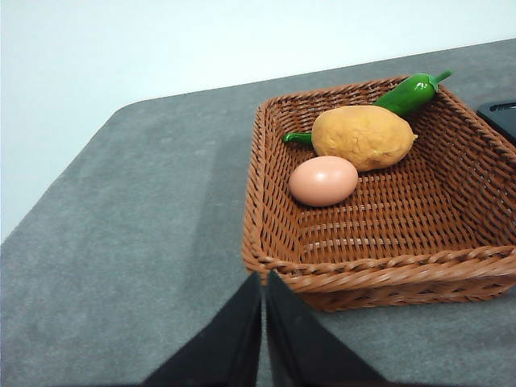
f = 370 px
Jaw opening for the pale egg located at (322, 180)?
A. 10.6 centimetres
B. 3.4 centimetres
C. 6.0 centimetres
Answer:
C
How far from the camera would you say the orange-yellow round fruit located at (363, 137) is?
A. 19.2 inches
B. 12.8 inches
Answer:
B
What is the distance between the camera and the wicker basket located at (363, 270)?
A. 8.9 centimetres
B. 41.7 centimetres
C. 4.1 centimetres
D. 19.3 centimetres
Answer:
D
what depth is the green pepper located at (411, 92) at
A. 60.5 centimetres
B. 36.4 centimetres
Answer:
B
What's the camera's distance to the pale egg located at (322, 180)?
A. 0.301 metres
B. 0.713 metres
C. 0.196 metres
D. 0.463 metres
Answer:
A
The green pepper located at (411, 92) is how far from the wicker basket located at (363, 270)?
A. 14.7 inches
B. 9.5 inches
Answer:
B
